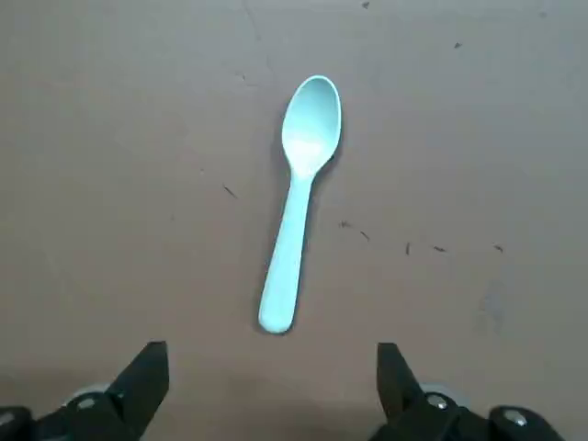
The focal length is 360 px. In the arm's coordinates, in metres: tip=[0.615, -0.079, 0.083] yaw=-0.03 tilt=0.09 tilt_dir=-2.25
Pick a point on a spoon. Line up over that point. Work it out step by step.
Spoon: at (310, 128)
Spot straight below the gripper: (287, 287)
Gap right in the image ≈ 0.014 m
Gap up in the image ≈ 0.098 m
Image right, in the arm's axes = (cos(yaw), sin(yaw)) = (cos(-0.03), sin(-0.03)) = (1.000, -0.030)
Image up, in the arm's axes = (-sin(yaw), cos(yaw)) = (0.030, 1.000)
Move = gap right × image right + gap up × image up = 0.014 × (1.000, -0.030) + 0.098 × (0.030, 1.000) = (0.017, 0.098) m
New position = tip + move = (0.615, -0.079) + (0.017, 0.098) = (0.632, 0.019) m
Length of the move = √(0.017² + 0.098²) = 0.099 m
Lined up already (within 0.02 m)? 0.099 ≥ 0.02, so no
